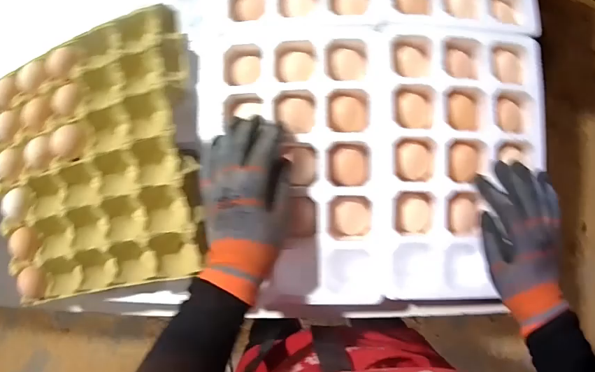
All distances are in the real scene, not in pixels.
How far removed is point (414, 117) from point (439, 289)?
19.3 centimetres

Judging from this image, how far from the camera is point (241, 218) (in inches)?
14.91

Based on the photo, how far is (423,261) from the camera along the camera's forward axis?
1.560ft

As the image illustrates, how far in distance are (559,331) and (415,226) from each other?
0.198 m

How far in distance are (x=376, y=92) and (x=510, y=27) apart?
0.181m

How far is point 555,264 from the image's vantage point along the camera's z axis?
366mm

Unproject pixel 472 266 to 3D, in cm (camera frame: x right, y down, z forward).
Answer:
(20.1, 9.0, 46.1)

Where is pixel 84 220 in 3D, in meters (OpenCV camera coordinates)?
(-0.247, 0.033, 0.455)

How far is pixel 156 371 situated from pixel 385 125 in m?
0.331

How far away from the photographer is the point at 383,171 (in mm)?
446

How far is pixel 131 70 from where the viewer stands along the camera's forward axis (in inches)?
17.20

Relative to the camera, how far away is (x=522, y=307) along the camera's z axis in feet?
1.238

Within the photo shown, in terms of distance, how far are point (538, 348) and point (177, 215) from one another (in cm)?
40.3

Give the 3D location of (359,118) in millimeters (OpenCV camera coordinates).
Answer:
(68, -75, 472)

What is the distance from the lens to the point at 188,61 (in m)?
0.453

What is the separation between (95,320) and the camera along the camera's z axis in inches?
59.75

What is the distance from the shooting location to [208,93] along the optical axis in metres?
0.460

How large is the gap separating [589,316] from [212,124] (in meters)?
1.536
